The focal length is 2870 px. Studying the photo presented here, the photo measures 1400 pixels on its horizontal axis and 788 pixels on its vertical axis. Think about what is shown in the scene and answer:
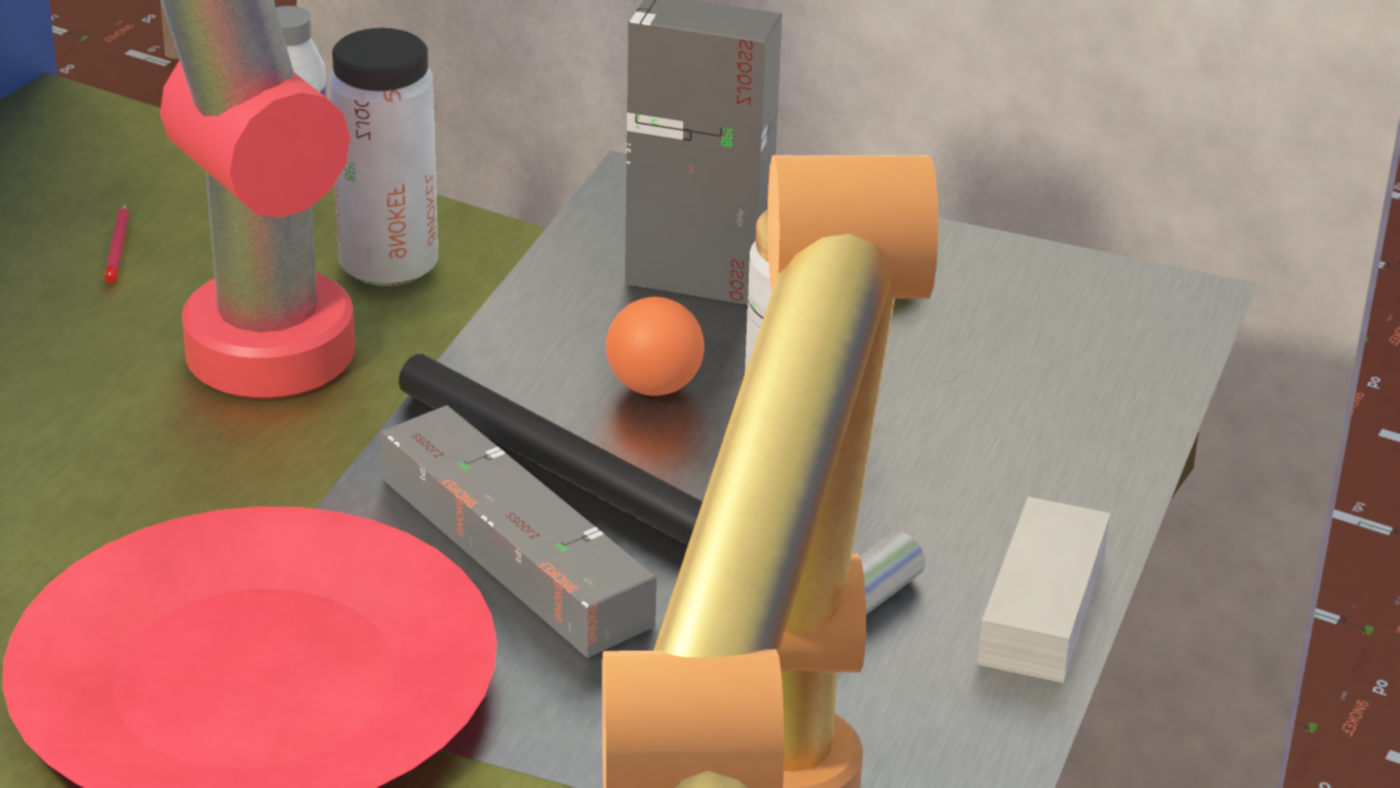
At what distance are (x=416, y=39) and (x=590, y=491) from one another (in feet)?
1.034

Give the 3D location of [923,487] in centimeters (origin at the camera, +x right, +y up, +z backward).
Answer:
(12.4, -5.2, -160.0)

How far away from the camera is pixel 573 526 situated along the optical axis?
1505mm

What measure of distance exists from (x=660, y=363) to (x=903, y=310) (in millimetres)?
191

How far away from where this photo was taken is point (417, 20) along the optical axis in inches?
87.25

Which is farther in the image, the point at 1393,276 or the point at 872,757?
the point at 1393,276

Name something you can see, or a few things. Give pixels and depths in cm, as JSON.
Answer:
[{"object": "ball", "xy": [655, 346], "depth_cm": 163.2}, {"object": "pen", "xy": [117, 245], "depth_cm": 177.9}]

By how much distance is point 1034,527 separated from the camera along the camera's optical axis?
59.97 inches

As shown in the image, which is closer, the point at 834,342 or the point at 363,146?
the point at 834,342

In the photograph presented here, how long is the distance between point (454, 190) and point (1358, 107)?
2.470ft

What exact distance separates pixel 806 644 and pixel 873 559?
20.8 cm

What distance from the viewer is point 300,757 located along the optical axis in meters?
1.395

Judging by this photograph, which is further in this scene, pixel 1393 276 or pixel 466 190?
pixel 1393 276

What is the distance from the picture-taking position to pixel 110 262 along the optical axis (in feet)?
5.782

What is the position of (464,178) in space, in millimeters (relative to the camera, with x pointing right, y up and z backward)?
(-186, 170, -2273)

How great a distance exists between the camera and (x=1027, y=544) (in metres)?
1.511

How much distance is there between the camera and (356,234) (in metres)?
1.740

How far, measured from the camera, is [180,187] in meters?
1.855
